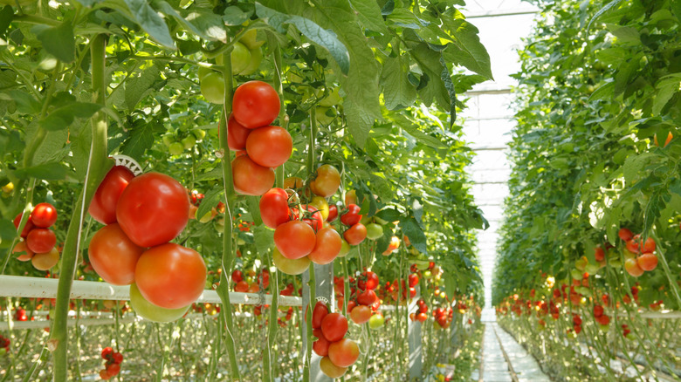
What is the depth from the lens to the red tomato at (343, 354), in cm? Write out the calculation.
Edge pixels: (327, 353), (359, 353)
Physical span across the line of sight ≈ 6.9 cm
Span in the image = 359 − 327 = 32 px
Focal length ≈ 460 px
Distance from the camera = focal length × physical span ÷ span in the image = 460 × 6.9 ÷ 32 = 99.2 cm
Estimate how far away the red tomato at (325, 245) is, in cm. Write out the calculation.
Edge pixels: (332, 228), (320, 264)
Physical span across the line of sight ≈ 6.2 cm
Span in the image = √((332 − 320)² + (264 − 228)²) = 38 px
Distance from the camera = focal length × physical span ÷ span in the image = 460 × 6.2 ÷ 38 = 75.1 cm
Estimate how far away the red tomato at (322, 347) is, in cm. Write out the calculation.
Edge pixels: (321, 336), (321, 356)
Physical span across the line of sight ≈ 4.6 cm
Span in the image = 356 − 336 = 20 px
Distance from the camera = focal length × physical span ÷ span in the image = 460 × 4.6 ÷ 20 = 105.8 cm
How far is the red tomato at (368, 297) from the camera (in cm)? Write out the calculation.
Edge pixels: (356, 297), (377, 297)
Physical span across the line of sight ≈ 6.5 cm
Span in the image = 377 − 356 = 21 px
Distance from the camera = focal length × physical span ÷ span in the image = 460 × 6.5 ÷ 21 = 142.4 cm
